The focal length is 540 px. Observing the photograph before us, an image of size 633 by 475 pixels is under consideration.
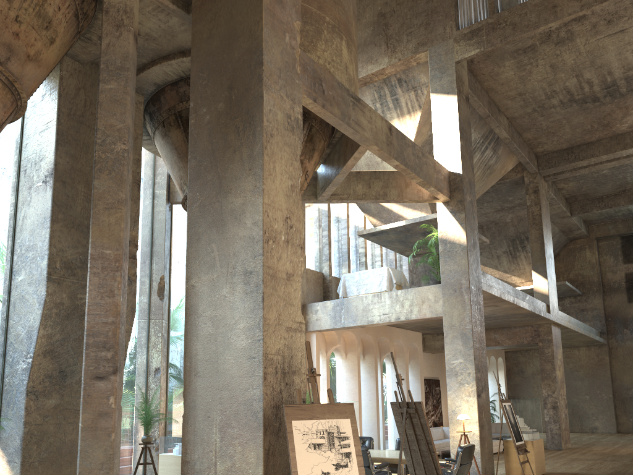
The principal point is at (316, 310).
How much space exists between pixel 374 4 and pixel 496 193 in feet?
28.2

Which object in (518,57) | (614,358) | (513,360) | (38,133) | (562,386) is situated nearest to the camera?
(38,133)

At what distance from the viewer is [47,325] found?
23.0 ft

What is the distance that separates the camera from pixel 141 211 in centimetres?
4442

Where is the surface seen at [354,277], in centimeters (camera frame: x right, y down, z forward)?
(97, -86, 1393)

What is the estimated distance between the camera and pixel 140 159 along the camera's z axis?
27.4ft

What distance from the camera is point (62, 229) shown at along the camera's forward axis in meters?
7.20

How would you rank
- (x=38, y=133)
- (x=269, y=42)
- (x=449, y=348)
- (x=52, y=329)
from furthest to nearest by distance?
(x=449, y=348)
(x=38, y=133)
(x=52, y=329)
(x=269, y=42)

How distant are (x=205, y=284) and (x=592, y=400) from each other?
76.6 ft

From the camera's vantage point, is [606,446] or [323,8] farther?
[606,446]

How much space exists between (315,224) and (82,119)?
45.2 meters

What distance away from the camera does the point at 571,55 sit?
41.2 ft

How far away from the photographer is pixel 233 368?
5.08 meters

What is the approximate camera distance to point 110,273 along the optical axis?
540cm

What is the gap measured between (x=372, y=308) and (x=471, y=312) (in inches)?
101

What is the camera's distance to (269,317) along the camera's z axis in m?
5.00

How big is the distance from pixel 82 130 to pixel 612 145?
15322 millimetres

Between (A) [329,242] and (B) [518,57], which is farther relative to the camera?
(A) [329,242]

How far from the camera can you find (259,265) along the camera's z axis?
198 inches

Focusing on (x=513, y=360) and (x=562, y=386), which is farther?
(x=513, y=360)

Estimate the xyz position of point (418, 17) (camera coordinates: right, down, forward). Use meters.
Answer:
(2.34, -6.77, 12.51)

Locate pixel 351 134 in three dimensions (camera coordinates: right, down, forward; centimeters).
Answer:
(55, -277, 854)

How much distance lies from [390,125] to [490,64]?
5.11m
